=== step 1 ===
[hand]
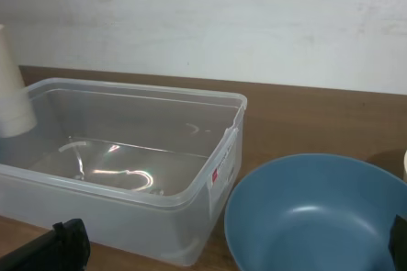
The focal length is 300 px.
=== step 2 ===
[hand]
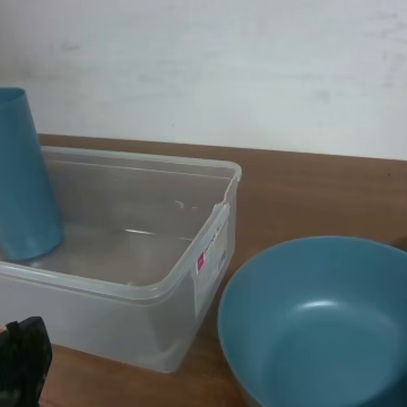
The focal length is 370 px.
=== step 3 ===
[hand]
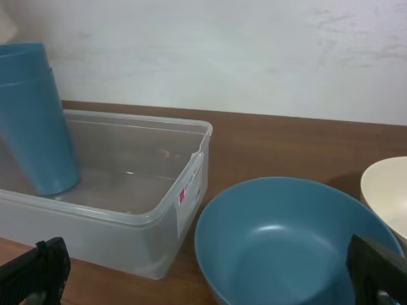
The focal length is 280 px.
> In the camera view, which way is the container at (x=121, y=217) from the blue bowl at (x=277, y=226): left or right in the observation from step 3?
Left
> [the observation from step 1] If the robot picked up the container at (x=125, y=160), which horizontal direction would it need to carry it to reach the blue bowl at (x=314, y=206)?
Right
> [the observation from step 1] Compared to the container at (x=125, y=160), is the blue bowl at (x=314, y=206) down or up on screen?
Down
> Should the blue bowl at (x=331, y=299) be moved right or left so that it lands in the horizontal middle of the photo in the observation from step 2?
Left
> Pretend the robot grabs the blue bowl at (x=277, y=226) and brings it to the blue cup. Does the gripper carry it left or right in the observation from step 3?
Left
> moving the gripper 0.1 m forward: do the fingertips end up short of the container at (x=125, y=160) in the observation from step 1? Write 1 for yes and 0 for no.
1
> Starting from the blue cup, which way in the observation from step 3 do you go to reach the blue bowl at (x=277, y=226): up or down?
Down
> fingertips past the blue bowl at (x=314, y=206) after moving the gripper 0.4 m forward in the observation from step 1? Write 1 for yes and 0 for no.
1
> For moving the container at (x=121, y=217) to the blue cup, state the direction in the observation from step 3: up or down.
Up
